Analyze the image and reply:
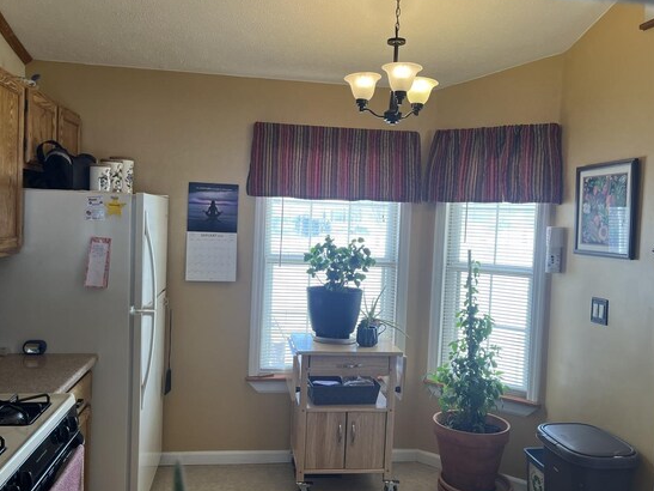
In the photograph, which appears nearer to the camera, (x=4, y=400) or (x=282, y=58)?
(x=4, y=400)

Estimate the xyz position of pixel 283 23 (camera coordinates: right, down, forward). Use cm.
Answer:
(-22, -115, 302)

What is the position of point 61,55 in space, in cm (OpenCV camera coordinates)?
(-151, -108, 331)

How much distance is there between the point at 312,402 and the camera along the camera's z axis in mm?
3250

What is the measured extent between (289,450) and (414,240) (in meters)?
1.57

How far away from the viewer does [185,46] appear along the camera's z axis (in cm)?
324

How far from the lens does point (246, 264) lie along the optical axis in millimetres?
3632

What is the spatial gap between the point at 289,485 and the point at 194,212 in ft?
5.64

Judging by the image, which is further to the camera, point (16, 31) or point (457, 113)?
point (457, 113)

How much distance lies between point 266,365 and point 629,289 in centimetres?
213

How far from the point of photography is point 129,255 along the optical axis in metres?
2.65

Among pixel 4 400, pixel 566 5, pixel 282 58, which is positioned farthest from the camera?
pixel 282 58

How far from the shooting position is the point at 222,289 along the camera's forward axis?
3607 mm

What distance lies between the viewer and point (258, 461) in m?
3.68

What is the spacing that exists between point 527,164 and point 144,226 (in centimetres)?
211

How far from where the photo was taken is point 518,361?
3.47m

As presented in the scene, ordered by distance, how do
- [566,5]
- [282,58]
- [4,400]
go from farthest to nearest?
[282,58] > [566,5] > [4,400]

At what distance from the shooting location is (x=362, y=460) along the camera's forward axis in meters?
3.26

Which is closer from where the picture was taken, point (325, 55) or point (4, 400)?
point (4, 400)

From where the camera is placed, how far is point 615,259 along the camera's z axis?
2781mm

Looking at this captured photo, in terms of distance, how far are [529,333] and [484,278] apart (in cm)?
42

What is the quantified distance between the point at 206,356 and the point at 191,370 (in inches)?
4.9

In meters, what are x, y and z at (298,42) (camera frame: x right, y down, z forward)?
(-0.16, -1.11, 3.20)
